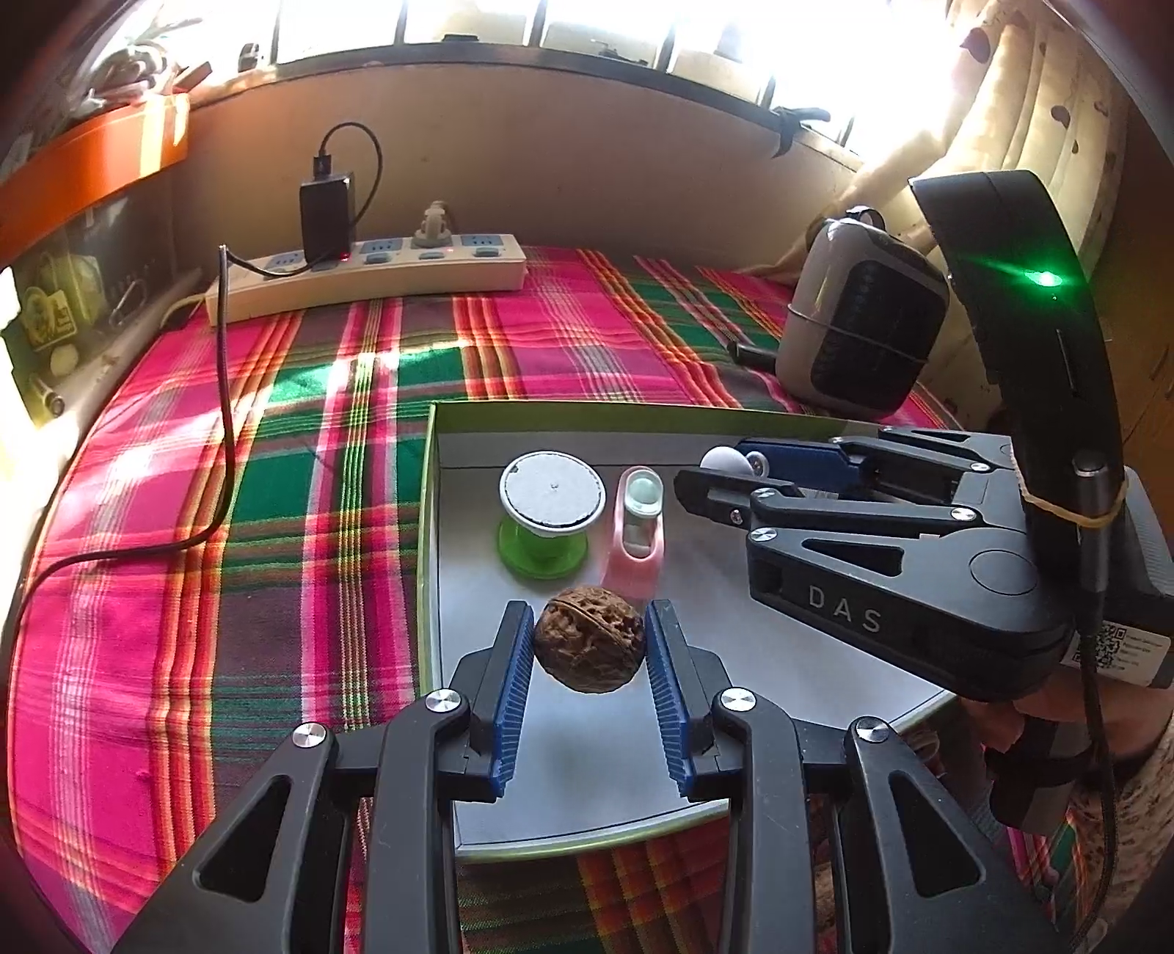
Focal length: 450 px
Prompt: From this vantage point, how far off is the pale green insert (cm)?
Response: 16.4 cm

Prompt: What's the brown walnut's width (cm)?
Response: 2.9 cm

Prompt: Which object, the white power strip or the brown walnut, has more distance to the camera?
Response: the white power strip

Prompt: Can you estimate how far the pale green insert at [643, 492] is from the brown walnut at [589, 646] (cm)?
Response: 7.1 cm

